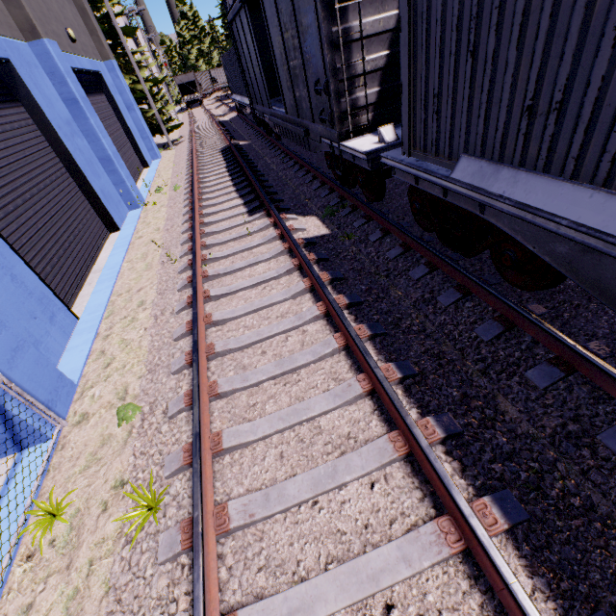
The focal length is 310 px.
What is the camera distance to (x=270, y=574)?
2.53 m

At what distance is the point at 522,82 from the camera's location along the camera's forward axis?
9.52ft

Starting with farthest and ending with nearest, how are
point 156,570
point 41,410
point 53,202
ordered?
1. point 53,202
2. point 41,410
3. point 156,570

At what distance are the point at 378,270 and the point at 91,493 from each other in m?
5.06

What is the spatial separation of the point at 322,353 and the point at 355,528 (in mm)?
1939

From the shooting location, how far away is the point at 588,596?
2.08 meters

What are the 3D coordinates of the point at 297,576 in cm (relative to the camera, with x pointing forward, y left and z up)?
(249, 8, -217)

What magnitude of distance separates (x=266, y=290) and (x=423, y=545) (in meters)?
4.27

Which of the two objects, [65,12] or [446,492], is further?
[65,12]

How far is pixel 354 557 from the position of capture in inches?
96.3

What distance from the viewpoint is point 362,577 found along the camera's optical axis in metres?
2.34

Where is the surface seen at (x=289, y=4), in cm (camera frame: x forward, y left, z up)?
(644, 39, 635)

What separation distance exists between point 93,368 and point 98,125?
376 inches

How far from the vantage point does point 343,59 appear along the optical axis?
18.3 feet

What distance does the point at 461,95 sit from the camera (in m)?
3.61

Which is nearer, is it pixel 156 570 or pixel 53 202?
pixel 156 570

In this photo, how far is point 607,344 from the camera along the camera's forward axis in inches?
133

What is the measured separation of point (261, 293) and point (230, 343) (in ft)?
4.39

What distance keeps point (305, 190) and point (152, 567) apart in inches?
356

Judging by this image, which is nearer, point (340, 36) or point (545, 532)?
point (545, 532)

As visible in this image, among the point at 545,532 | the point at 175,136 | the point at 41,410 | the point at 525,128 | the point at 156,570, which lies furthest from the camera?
the point at 175,136

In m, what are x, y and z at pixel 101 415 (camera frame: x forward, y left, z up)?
(4.35, 2.91, -1.51)

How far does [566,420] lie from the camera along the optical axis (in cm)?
297
